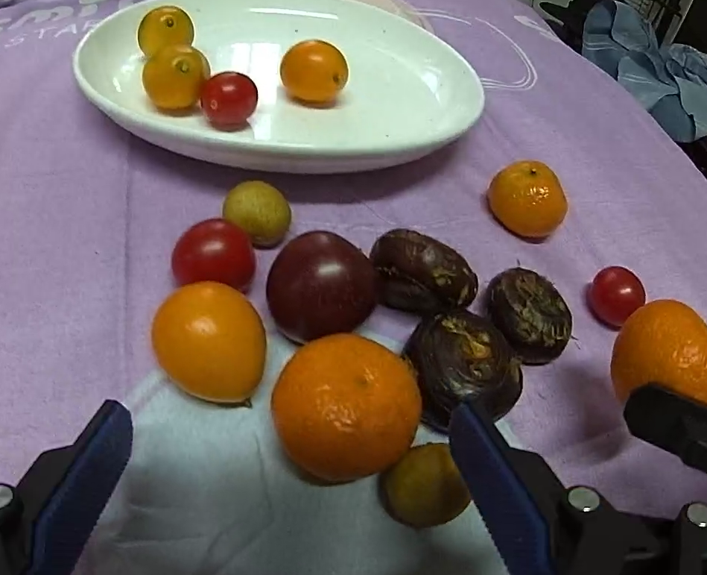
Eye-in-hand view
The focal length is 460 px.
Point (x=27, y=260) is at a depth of 15.2cm.
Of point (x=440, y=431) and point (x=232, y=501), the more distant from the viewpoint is point (x=440, y=431).
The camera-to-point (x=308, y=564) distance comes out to 11.8cm.
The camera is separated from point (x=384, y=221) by 21.4cm.
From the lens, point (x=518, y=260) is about 21.9cm away.
